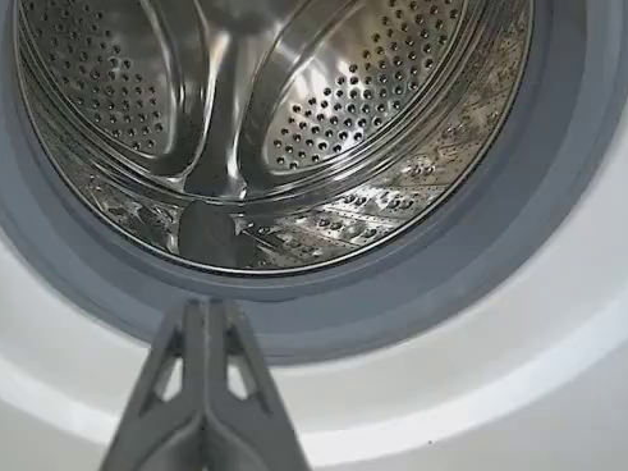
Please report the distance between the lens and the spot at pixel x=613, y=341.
41 centimetres
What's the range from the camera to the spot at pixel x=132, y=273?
40 centimetres
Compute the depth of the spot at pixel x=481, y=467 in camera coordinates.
46 centimetres
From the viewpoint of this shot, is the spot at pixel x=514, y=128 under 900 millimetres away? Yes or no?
yes
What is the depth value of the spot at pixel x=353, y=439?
44 centimetres
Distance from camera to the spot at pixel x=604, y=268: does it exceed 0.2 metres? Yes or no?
yes
